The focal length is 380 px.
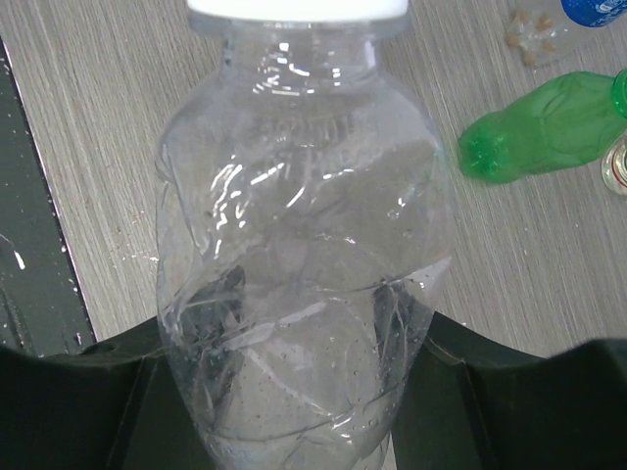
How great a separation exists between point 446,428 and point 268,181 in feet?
0.849

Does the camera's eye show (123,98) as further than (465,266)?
No

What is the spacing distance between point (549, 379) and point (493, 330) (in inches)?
13.55

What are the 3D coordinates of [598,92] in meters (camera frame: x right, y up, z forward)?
(0.163, 0.082, 0.219)

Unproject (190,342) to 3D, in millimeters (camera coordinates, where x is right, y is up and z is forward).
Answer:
(-29, -25, 89)

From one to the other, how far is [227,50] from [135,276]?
0.192 meters

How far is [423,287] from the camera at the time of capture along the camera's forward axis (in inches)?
13.21

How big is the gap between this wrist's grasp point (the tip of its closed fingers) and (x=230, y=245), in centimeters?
15.7

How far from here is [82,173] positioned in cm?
28.5

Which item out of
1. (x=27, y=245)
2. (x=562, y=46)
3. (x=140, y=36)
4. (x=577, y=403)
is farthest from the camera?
(x=562, y=46)

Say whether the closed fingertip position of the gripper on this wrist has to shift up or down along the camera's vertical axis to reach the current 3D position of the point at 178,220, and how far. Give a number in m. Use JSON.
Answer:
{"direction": "up", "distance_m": 0.029}

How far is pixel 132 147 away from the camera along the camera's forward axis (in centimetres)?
29.2

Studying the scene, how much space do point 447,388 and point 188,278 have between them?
0.254 meters

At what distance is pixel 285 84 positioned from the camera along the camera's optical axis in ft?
1.043

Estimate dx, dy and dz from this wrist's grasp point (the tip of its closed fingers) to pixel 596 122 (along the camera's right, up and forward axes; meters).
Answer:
(0.167, 0.083, 0.073)

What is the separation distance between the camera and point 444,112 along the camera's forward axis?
346 mm

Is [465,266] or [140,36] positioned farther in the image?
[465,266]

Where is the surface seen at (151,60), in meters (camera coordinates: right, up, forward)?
(-0.128, 0.136, 0.297)

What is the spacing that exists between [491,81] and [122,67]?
1.049 feet

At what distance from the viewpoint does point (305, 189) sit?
0.311 meters

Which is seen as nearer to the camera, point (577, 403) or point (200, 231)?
point (577, 403)

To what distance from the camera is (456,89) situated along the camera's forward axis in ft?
1.143

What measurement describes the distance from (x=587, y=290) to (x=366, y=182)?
0.815 ft

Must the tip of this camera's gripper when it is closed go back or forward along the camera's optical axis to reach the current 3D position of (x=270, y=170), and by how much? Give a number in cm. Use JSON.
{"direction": "forward", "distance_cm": 15.9}

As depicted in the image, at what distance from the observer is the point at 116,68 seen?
29.1 centimetres

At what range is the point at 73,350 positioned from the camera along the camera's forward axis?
0.280 meters

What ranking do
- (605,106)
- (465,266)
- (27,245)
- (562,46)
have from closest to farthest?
(605,106), (27,245), (465,266), (562,46)
